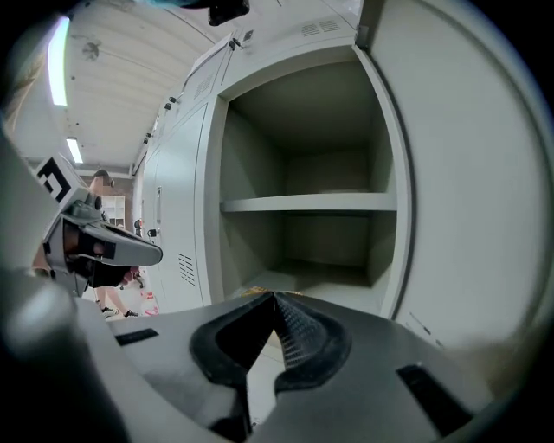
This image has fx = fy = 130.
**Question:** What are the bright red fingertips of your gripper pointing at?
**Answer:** The fingertips are black, not red, and they point toward the open locker.

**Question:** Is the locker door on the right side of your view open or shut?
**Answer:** It is open.

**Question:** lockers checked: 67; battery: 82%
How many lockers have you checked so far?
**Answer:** 67 lockers

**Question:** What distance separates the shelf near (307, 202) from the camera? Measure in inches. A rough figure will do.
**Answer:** 7

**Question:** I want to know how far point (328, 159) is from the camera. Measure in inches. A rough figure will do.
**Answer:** 18

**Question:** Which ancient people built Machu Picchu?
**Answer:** The Inca

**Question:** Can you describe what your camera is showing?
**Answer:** A gripper with black fingertips is in front of an open, pale metal locker with a shelf inside, and part of a room with ceiling lights is visible to the left.

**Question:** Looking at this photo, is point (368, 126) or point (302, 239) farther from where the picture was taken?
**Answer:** point (302, 239)

